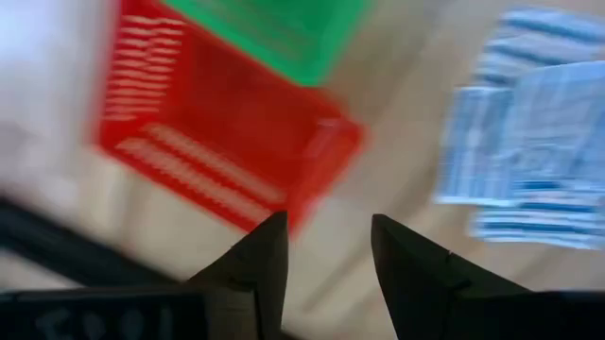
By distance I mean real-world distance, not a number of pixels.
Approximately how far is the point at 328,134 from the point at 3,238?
40.0 centimetres

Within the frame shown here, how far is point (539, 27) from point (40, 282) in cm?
57.1

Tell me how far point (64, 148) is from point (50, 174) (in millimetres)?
44

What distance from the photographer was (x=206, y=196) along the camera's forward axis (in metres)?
0.22

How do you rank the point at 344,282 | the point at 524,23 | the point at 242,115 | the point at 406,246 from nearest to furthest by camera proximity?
1. the point at 406,246
2. the point at 524,23
3. the point at 242,115
4. the point at 344,282

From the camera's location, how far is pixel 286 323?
1.193 feet

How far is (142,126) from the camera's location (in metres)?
0.23

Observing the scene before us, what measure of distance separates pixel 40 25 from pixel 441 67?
11.62 inches

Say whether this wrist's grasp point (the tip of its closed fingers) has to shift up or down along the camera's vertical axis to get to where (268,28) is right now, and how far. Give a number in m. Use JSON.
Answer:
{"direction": "up", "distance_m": 0.103}

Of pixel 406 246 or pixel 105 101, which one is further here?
pixel 105 101

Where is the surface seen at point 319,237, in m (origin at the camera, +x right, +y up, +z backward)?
(0.013, -0.061, -0.288)

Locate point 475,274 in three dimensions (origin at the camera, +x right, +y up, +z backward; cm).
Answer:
(3.6, -2.2, -6.5)

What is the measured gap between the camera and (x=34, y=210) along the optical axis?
340 millimetres

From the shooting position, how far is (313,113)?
0.739 feet

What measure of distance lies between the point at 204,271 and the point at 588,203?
0.27m

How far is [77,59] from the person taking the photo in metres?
0.24

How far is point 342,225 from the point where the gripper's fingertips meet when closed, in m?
0.17

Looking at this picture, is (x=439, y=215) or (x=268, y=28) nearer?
(x=268, y=28)

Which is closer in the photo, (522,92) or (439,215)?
(522,92)

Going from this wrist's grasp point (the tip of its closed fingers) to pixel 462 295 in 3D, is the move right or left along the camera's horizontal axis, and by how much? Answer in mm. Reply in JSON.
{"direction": "right", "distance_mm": 20}

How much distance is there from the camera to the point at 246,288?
0.190 ft

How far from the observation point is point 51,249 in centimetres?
35.1

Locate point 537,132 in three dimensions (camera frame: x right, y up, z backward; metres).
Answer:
(0.153, 0.027, -0.200)

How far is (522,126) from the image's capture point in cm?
19.9

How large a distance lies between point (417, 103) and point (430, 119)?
0.61 inches

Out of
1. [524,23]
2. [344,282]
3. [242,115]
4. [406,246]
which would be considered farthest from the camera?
[344,282]

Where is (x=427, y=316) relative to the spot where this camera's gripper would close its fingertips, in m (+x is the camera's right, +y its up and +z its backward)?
(0.018, -0.014, 0.041)
